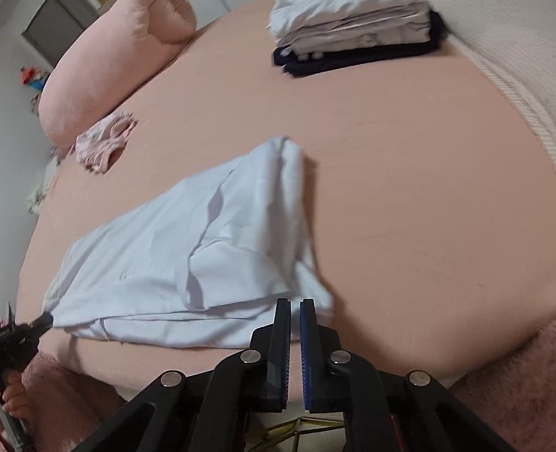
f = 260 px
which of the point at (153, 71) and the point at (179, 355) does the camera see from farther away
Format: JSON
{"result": "point at (153, 71)"}
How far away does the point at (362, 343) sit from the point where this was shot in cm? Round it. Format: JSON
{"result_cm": 13}
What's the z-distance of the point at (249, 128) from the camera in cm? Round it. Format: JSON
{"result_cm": 29}
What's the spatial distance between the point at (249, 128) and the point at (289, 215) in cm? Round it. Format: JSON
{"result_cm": 17}
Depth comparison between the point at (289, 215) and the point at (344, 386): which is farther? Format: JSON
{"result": "point at (289, 215)"}
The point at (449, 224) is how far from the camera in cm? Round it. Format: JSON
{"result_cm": 14}
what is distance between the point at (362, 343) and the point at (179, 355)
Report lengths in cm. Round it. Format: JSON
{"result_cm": 14}
